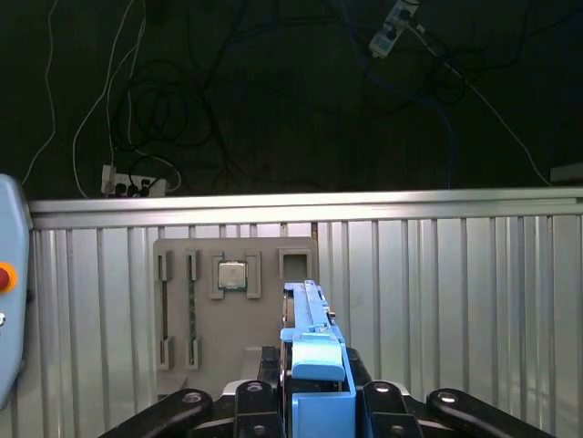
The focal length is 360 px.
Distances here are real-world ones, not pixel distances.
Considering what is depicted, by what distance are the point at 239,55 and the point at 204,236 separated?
3.378 ft

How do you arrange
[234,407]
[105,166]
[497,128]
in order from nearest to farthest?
[234,407]
[105,166]
[497,128]

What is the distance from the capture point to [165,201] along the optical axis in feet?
1.52

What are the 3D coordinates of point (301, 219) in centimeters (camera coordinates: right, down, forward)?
(1.3, -0.6, 46.8)

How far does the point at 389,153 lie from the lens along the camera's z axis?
1.31m

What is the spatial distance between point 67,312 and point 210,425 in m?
0.45

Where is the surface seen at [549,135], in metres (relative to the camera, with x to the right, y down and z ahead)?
(0.967, -0.331, 1.334)

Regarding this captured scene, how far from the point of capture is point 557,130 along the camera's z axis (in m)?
1.33

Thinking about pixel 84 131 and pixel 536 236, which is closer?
pixel 536 236

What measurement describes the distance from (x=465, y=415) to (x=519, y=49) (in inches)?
63.49

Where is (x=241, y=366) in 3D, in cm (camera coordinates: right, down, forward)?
(-6.4, 18.3, 46.1)

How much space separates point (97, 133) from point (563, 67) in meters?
1.73

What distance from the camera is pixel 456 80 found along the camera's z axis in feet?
4.32

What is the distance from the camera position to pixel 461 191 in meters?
0.47

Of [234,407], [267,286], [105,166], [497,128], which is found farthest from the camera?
[497,128]

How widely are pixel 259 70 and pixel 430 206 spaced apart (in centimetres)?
101.3

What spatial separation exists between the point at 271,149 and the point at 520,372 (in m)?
1.01

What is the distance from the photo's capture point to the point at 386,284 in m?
0.47

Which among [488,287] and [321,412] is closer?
[321,412]

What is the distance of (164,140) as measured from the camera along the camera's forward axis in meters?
1.28

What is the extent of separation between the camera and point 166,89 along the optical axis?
127.9 cm

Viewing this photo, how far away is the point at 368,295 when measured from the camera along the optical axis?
0.47 meters

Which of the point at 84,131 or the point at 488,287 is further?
the point at 84,131
